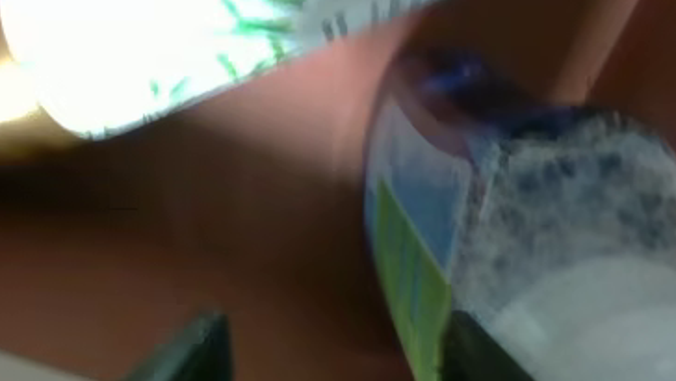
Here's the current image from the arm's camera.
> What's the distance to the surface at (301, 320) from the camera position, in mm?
I'd say 182 millimeters.
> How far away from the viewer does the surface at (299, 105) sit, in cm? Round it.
Looks like 19 centimeters.
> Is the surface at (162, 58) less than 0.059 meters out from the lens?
No.
